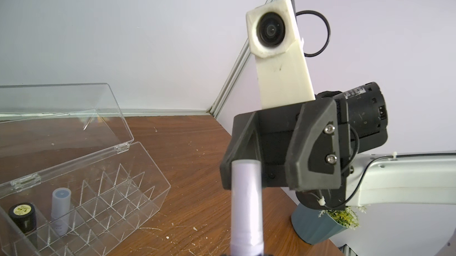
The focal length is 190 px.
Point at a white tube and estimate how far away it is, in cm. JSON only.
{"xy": [247, 246], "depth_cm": 8.6}
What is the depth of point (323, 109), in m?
0.123
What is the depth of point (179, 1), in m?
0.450
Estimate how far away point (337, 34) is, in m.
0.548
